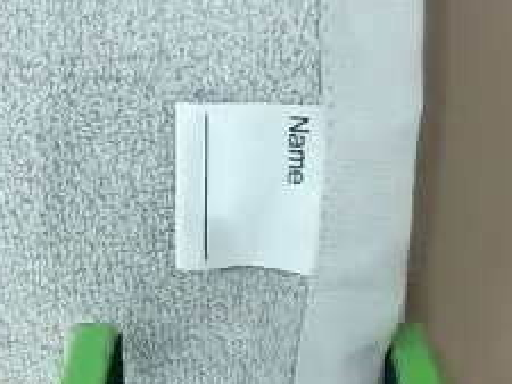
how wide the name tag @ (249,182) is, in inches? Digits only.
1.0
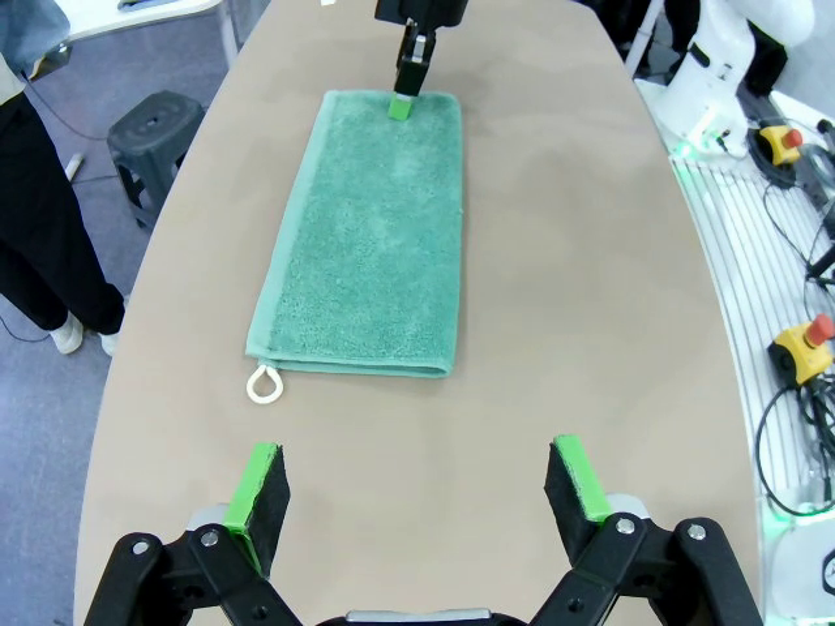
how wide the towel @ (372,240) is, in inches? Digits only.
6.8
